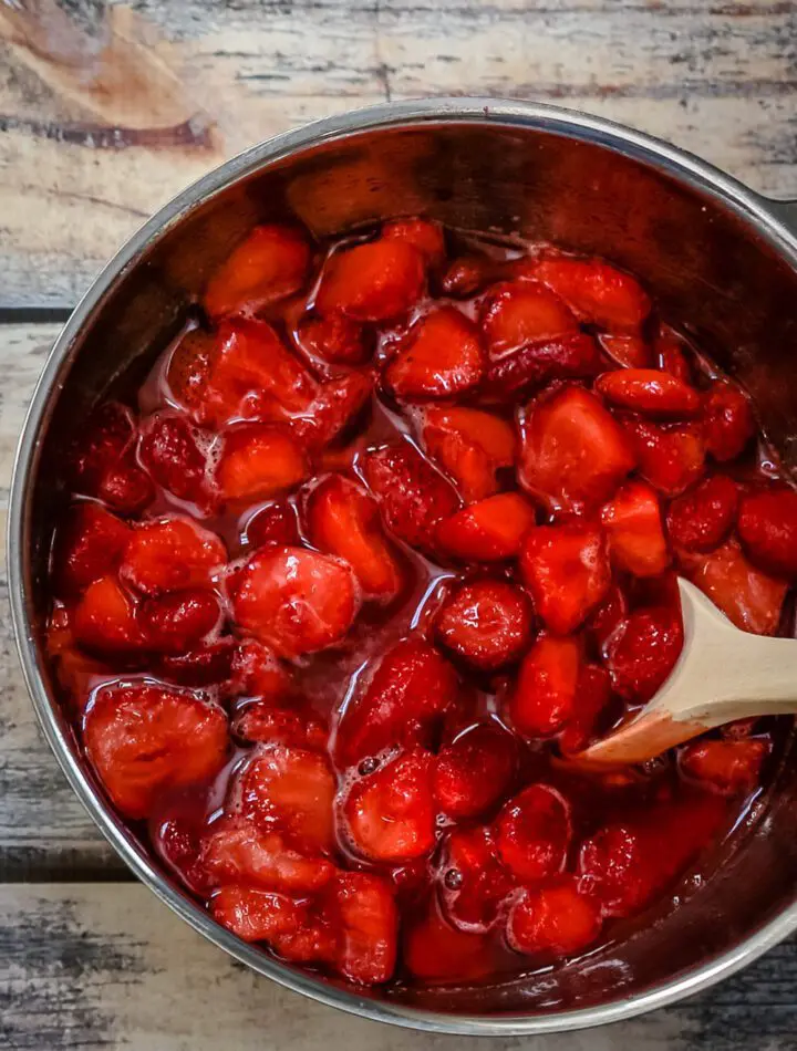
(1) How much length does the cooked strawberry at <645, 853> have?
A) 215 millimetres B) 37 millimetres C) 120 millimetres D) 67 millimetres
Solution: B
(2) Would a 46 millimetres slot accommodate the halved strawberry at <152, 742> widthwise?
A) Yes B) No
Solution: A
